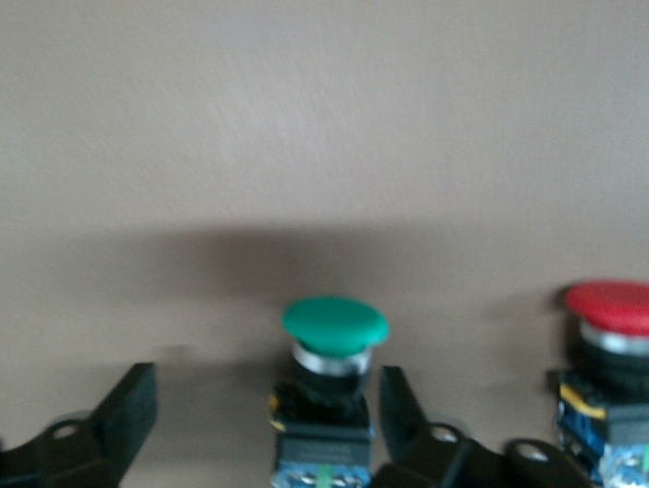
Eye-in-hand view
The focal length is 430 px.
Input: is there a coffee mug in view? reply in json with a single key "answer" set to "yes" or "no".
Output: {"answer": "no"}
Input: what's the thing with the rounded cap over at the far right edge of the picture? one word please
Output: button
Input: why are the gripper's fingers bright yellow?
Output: the gripper's fingers are actually black, not bright yellow.
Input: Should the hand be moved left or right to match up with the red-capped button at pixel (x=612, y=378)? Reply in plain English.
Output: The lateral correction needed for the red-capped button at pixel (x=612, y=378) is to the right.
